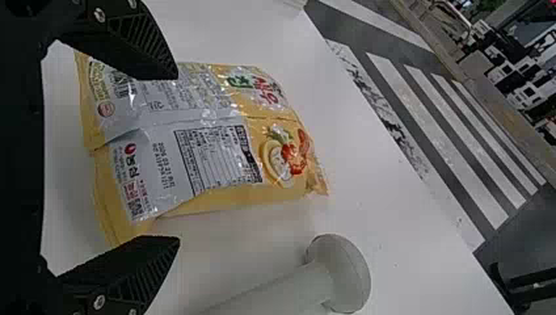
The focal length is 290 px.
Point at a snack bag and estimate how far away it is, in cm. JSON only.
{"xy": [213, 154], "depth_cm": 23.0}
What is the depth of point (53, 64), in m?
0.265
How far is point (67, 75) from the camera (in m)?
0.266
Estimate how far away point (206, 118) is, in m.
0.245
